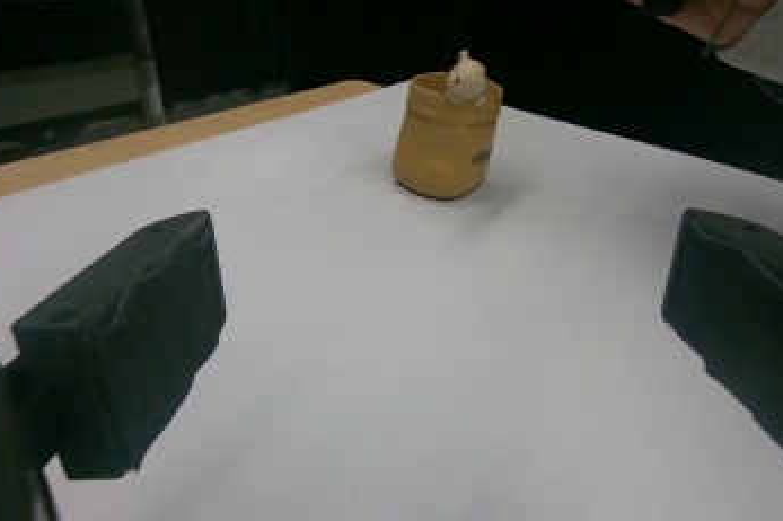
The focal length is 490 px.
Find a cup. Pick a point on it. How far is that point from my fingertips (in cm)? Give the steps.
Where the fingertips would meet: pixel (452, 278), depth ~ 11.2 cm
Cup: pixel (443, 149), depth ~ 35.6 cm
Ahead = object depth - fingertip depth = 35.6 - 11.2 = 24.4 cm
Right of the fingertips ~ 1.6 cm
Down from the fingertips ~ -7.9 cm
Total distance = sqrt(ahead**2 + right**2 + down**2) = sqrt(24.4**2 + 1.6**2 + (-7.9)**2) = 25.7 cm
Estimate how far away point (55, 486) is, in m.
0.167
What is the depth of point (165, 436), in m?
0.187
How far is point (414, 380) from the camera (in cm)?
22.4
